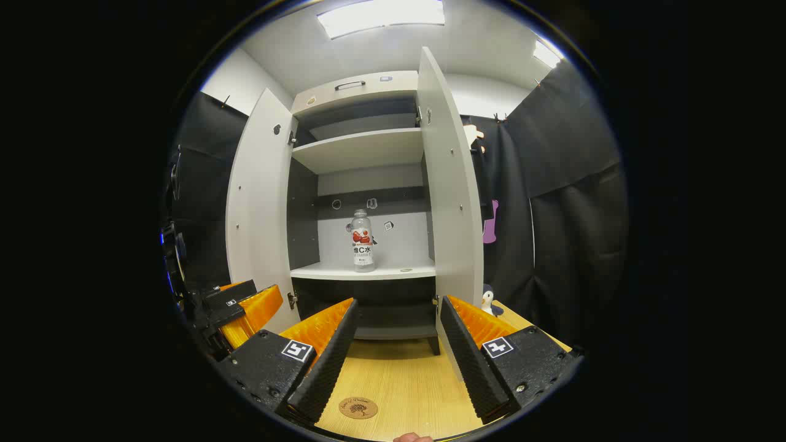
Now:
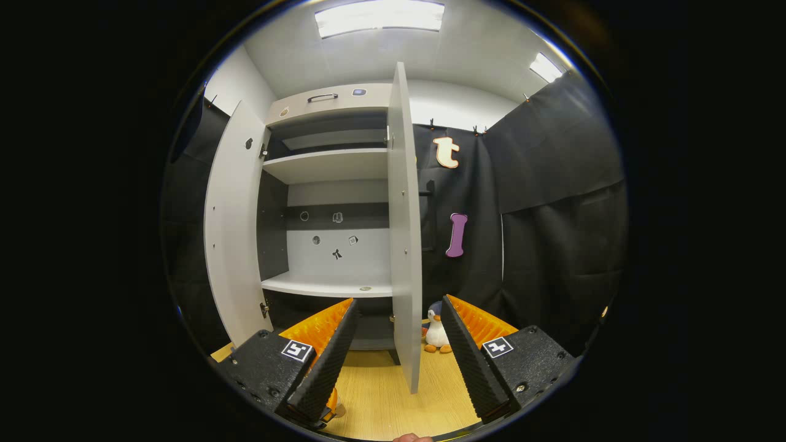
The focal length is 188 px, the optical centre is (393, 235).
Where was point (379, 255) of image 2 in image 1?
[418, 239]
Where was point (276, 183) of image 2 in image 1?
[305, 173]
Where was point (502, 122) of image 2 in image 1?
[520, 108]
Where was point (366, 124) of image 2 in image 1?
[394, 108]
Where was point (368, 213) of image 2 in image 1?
[404, 198]
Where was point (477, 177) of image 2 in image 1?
[504, 163]
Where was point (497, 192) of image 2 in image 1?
[524, 177]
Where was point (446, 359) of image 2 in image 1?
hidden
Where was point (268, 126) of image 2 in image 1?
[294, 115]
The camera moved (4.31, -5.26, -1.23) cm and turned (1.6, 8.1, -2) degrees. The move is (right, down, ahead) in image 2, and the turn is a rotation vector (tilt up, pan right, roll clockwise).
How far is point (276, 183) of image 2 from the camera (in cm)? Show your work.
Match in image 1: (305, 173)
Lens distortion: too large to triangulate
Depth ≈ 61.5 cm
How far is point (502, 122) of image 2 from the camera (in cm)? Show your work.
Match in image 1: (520, 108)
Lens distortion: too large to triangulate
Depth ≈ 75.4 cm
